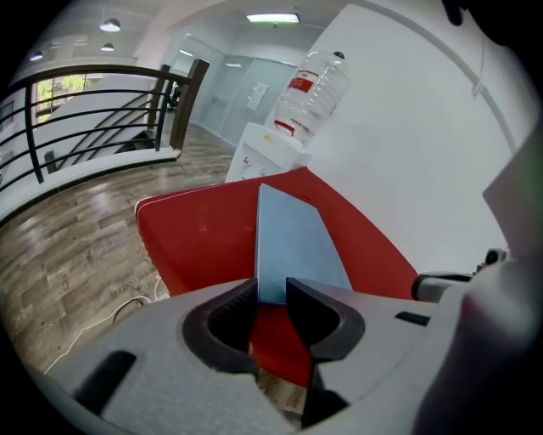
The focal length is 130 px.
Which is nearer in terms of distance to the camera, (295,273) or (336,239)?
(295,273)

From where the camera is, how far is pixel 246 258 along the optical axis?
0.425ft

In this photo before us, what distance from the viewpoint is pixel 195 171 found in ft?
4.88

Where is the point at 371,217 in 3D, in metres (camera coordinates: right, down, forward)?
(0.612, 0.006, 0.672)

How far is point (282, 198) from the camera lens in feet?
0.80

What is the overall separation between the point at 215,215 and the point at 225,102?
162.16 inches

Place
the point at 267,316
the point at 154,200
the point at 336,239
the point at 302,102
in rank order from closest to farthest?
the point at 267,316 → the point at 154,200 → the point at 336,239 → the point at 302,102

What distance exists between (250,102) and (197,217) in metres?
3.60

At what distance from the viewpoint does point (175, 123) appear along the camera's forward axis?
1.17 meters

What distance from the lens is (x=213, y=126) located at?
3.06m

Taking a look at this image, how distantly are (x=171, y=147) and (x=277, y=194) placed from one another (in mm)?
1975

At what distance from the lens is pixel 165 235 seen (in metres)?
0.10

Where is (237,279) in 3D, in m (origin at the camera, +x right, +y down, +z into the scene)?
(-0.032, 0.058, 0.109)

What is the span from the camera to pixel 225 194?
0.19 m

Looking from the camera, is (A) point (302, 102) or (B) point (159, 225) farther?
(A) point (302, 102)

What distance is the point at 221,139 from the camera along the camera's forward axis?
2.94 m

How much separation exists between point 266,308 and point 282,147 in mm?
542

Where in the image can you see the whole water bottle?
(310, 86)
